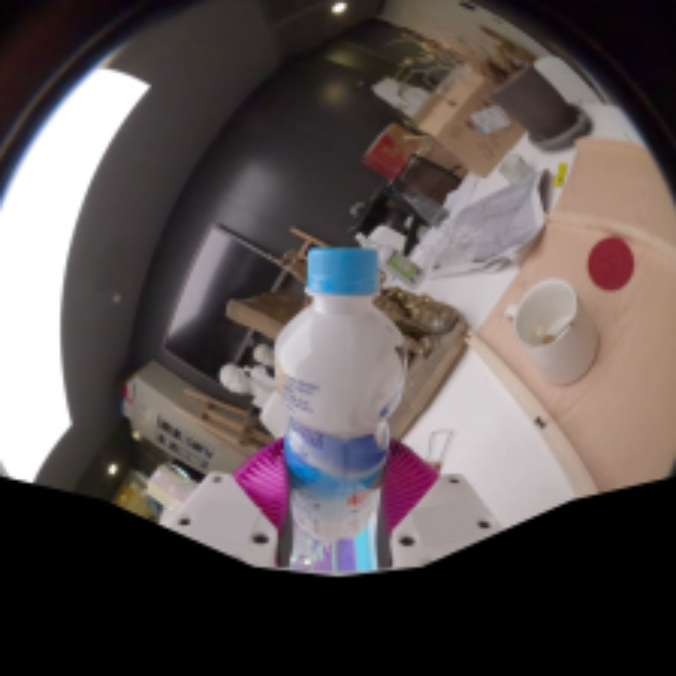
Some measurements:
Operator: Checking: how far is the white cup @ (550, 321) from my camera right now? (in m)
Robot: 0.239 metres
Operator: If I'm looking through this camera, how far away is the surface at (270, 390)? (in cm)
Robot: 239.7 centimetres
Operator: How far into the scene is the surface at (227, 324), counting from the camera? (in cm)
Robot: 248.0 centimetres
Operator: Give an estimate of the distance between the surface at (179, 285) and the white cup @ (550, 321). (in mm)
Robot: 2981 millimetres
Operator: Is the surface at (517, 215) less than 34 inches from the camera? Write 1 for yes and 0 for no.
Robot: 1
